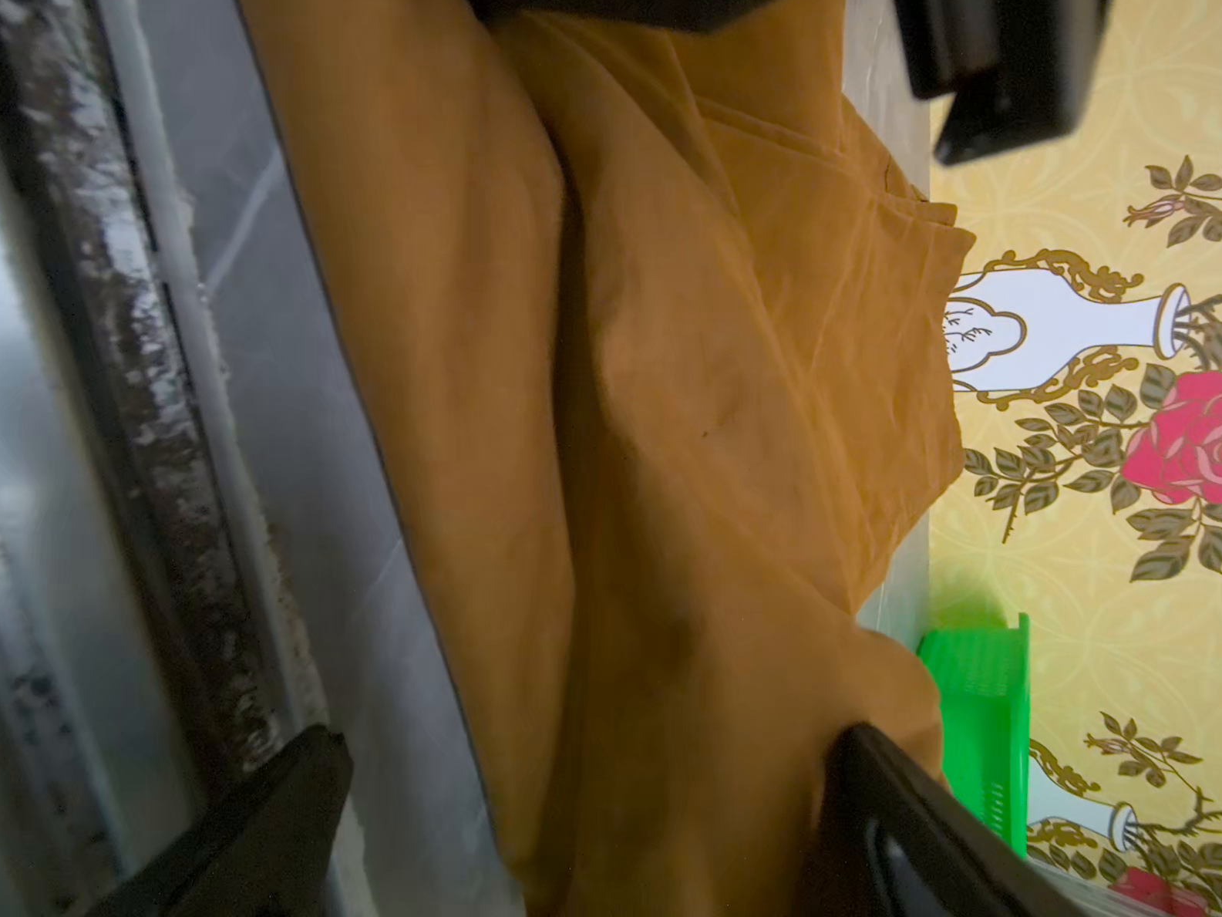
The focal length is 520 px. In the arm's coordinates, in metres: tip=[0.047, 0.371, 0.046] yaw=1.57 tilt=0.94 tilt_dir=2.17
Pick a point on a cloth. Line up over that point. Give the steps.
Cloth: at (639, 263)
Going straight down, the gripper lands at: (489, 707)
Offset right in the picture ≈ 0.012 m
Offset up in the picture ≈ 0.086 m
Picture right, in the arm's axes = (cos(yaw), sin(yaw)) = (cos(1.57), sin(1.57)) = (0.001, 1.000)
Picture up, in the arm's axes = (-sin(yaw), cos(yaw)) = (-1.000, 0.001)
Move = offset right * picture right + offset up * picture up = 0.012 * (0.001, 1.000) + 0.086 * (-1.000, 0.001) = (-0.086, 0.012) m
Goal = tip + move = (0.047, 0.371) + (-0.086, 0.012) = (-0.039, 0.383) m
Length of the move = sqrt((-0.086)^2 + 0.012^2) = 0.087 m
Lined up before the move (within 0.02 m)? 0.087 >= 0.02, so no
